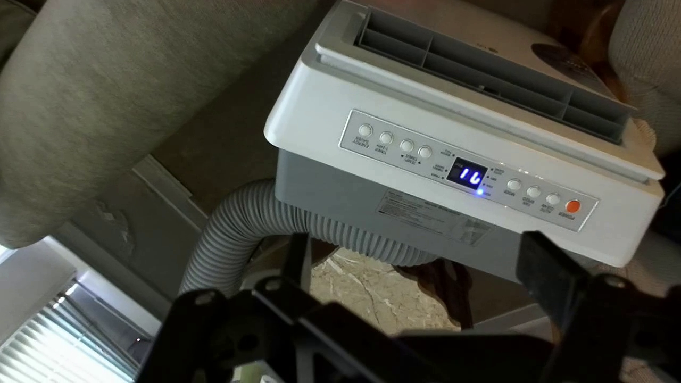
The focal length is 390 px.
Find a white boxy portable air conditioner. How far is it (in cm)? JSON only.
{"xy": [457, 127], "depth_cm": 44.1}
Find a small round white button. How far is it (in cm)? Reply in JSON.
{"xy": [533, 192], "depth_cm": 46.0}
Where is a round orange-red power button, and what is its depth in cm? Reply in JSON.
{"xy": [572, 206], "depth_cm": 46.6}
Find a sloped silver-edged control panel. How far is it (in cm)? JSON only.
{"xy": [500, 173], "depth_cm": 45.7}
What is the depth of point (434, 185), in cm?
46.7
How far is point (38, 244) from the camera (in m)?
1.141
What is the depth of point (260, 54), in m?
0.596
